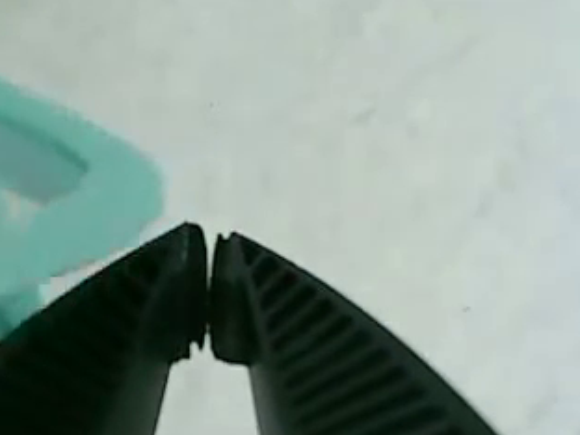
1. So how far away from us is the spot at 532,2 in this picture? Answer in centimeters.
Depth: 27.9 cm.
2. Checking: how far is the spot at 543,157 from my camera right now? Answer in centimeters.
Around 29.2 cm.
3. Say the depth of the spot at 499,145. Answer in centimeters.
Approximately 28.8 cm.
4. The spot at 566,71 — depth? Answer in centimeters.
The spot at 566,71 sits about 28.7 cm away.
5. Tell me the distance between the camera and the spot at 175,79. Answer in centimeters.
Roughly 26.2 cm from the viewpoint.
6. How distant is the spot at 175,79 from the spot at 566,71? Answer in centimeters.
Best guess: 13.2 cm.
7. Camera distance of the spot at 229,108? Answer in centimeters.
Around 26.8 cm.
8. please estimate depth for the spot at 571,324
Answer in centimeters.
30.5 cm, roughly.
